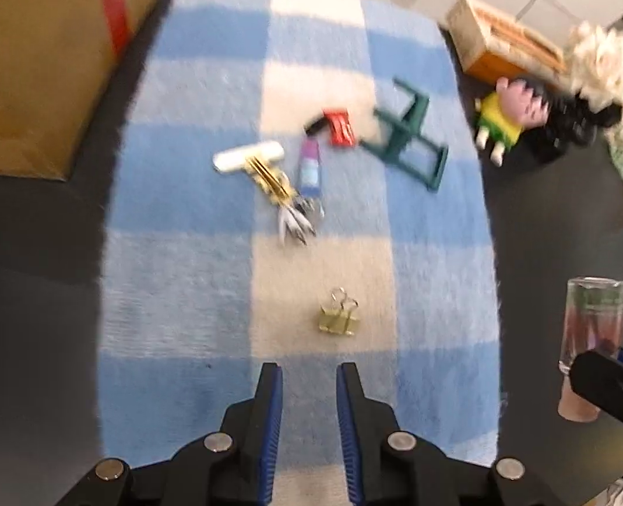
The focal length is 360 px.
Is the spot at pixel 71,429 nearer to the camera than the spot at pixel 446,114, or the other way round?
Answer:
spot at pixel 71,429
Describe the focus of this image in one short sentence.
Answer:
The image is slightly soft and blurry, but the main objects can still be made out.
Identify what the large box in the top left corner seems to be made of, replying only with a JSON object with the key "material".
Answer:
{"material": "cardboard"}
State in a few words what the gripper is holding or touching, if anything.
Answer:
Nothing; the jaws are empty
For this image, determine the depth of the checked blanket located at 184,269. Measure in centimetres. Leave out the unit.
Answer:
27.4
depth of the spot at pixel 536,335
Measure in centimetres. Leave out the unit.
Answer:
35.7
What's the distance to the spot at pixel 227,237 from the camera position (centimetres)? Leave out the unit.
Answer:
28.9
